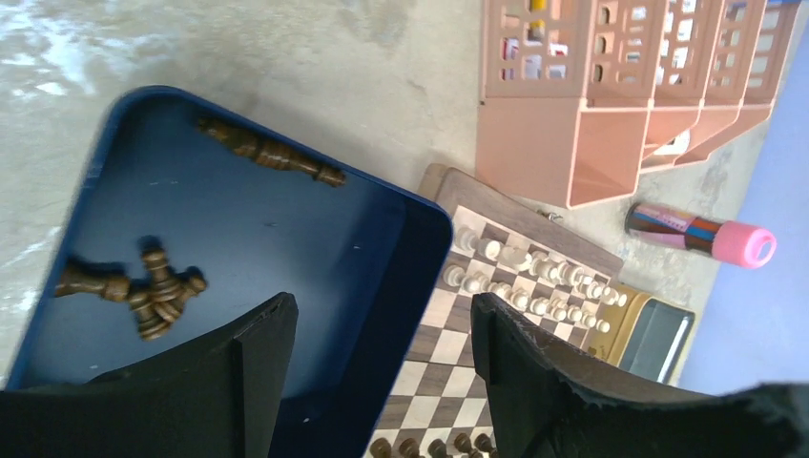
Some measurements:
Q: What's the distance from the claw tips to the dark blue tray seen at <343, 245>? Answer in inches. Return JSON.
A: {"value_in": 5.4}
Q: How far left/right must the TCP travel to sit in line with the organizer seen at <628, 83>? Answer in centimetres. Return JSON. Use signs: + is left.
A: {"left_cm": -16.6}
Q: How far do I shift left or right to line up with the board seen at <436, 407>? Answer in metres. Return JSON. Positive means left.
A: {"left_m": -0.029}
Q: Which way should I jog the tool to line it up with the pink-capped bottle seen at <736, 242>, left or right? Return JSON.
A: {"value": "right"}
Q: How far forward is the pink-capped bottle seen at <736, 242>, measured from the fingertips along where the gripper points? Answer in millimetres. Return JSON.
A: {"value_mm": 176}
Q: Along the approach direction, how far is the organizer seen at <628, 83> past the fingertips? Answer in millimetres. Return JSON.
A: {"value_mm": 197}
